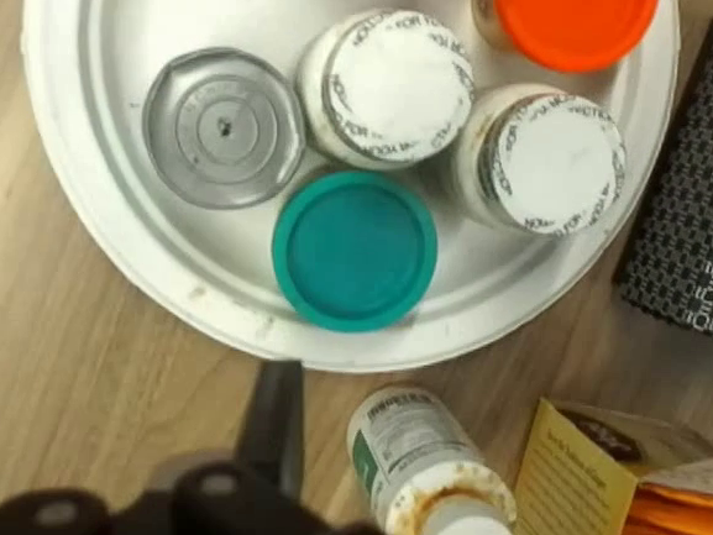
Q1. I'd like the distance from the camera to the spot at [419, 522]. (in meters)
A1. 0.270 meters

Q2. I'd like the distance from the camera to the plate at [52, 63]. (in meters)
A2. 0.283 meters

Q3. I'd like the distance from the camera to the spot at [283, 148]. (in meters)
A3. 0.255 meters

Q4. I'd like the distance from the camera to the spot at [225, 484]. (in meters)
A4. 0.115 meters

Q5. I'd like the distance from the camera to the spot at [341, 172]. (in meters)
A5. 0.267 meters

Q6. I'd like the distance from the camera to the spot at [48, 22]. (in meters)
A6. 0.281 meters

